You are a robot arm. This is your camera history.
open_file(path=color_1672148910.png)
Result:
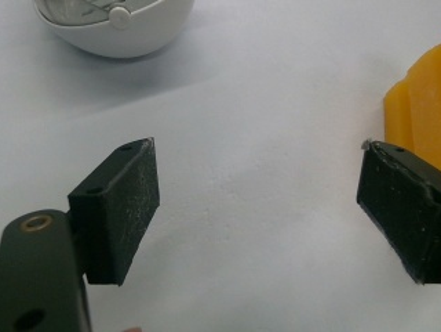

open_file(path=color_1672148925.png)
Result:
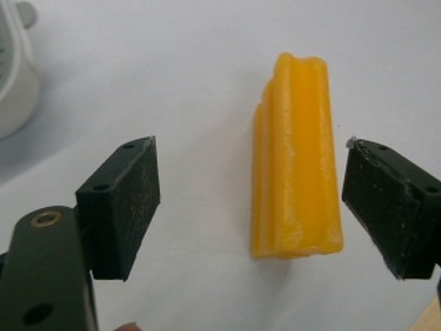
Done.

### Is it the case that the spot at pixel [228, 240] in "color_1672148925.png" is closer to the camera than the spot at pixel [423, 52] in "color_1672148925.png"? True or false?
true

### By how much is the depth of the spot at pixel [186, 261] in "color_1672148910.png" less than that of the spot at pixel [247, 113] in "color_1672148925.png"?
90 mm

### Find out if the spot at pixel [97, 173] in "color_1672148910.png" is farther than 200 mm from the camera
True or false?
false

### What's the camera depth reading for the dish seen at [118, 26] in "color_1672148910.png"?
roughly 146 mm

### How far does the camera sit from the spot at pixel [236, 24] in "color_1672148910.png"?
roughly 221 mm

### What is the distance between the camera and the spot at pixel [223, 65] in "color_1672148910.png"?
roughly 199 mm

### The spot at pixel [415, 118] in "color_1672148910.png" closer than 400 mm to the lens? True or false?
true

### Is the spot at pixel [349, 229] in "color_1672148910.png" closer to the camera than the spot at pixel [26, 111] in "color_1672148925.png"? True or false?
true

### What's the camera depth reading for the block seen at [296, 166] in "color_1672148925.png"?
roughly 141 mm

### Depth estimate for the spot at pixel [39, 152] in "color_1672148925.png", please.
roughly 201 mm

